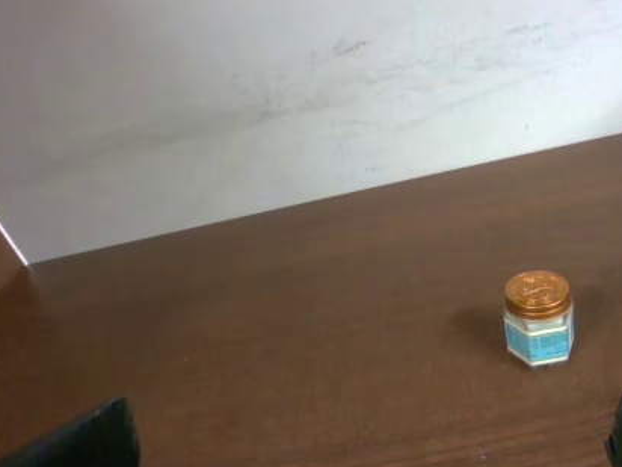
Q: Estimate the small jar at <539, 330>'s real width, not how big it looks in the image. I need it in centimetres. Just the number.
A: 4.1
